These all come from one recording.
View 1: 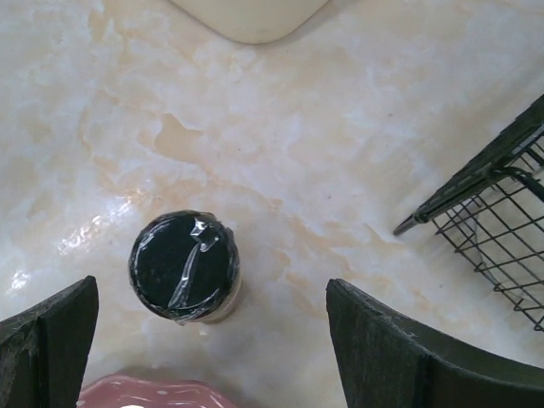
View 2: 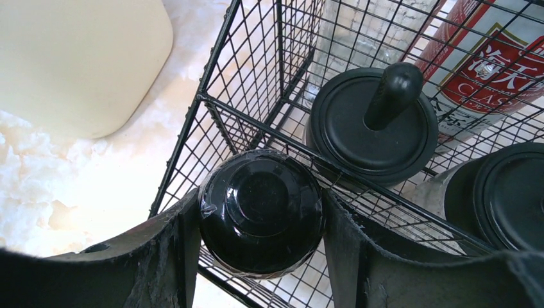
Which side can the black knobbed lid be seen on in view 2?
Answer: right
